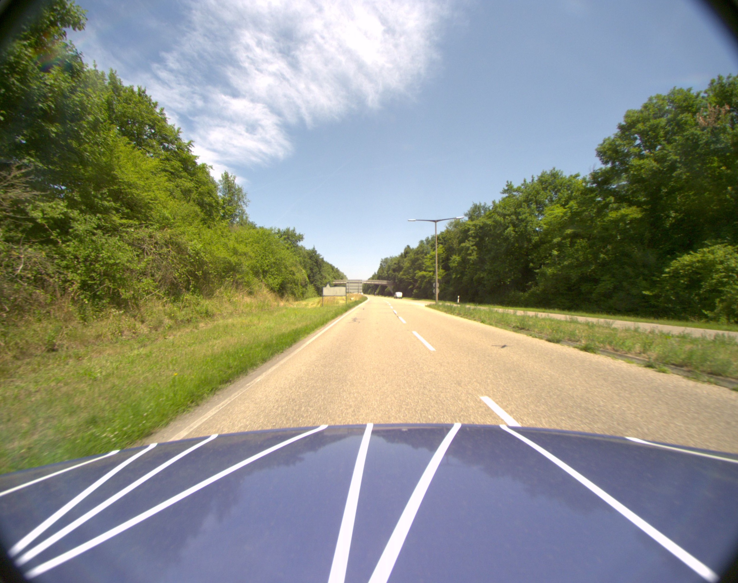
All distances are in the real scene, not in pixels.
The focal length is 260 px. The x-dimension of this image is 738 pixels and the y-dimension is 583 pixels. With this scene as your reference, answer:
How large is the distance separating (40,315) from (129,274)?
2842 mm

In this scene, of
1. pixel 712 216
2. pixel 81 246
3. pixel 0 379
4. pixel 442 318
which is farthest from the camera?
pixel 712 216

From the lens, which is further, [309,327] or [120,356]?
[309,327]

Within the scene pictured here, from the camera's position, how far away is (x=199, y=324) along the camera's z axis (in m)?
11.2

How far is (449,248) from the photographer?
57925 millimetres

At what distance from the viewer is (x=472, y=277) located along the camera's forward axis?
40571mm

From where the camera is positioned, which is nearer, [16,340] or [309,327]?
[16,340]

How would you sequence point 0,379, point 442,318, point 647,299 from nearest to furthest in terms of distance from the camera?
point 0,379 → point 442,318 → point 647,299

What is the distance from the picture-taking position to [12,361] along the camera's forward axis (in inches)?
213

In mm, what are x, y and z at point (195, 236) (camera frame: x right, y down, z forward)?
(-8852, -2923, 13089)

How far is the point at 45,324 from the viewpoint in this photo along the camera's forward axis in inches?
262

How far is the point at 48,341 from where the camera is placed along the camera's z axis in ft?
19.7

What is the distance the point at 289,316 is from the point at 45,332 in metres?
11.6

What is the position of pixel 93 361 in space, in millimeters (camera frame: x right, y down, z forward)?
(-6874, 1658, 6435)

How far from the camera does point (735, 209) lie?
16131 millimetres

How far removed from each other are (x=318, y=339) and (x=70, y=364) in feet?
20.0

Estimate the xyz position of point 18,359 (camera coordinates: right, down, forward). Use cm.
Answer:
(-761, 141, 561)

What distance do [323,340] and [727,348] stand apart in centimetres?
1054

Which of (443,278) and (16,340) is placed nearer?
(16,340)

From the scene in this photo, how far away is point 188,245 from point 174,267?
5.25ft

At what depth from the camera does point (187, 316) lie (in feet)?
36.2

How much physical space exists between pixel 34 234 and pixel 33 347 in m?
4.60

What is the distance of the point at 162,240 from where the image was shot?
10.6 metres
